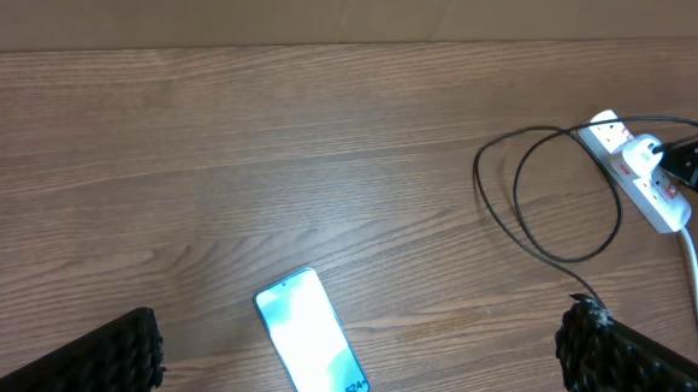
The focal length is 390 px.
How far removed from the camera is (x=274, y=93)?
20.24 inches

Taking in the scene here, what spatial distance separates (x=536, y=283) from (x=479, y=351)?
0.13m

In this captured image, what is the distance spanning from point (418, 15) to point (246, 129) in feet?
0.91

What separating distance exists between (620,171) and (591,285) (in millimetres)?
174

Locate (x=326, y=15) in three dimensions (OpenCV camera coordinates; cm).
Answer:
(-2.8, -23.2, 49.5)

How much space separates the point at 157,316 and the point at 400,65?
1.480ft

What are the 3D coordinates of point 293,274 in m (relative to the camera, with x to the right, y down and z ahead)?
(-0.065, 0.092, 0.459)

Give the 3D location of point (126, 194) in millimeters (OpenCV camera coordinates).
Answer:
(-254, -2, 446)

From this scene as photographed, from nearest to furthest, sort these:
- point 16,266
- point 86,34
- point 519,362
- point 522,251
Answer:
point 16,266, point 86,34, point 519,362, point 522,251

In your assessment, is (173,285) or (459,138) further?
(459,138)

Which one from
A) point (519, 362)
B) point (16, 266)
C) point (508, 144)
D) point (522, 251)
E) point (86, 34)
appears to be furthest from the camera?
point (508, 144)

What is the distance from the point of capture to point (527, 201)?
22.05 inches

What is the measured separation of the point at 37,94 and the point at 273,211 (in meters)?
0.30

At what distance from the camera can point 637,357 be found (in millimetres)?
72

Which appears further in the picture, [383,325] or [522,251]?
[522,251]

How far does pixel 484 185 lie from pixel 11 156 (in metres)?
0.58

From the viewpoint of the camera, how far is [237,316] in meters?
0.44

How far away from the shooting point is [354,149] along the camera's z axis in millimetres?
520

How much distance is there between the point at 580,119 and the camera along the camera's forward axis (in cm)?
61.8

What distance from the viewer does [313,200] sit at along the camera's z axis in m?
0.49

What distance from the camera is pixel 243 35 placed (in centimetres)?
50.4

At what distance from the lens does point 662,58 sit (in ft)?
2.28

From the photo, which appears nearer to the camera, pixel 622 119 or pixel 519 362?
pixel 519 362
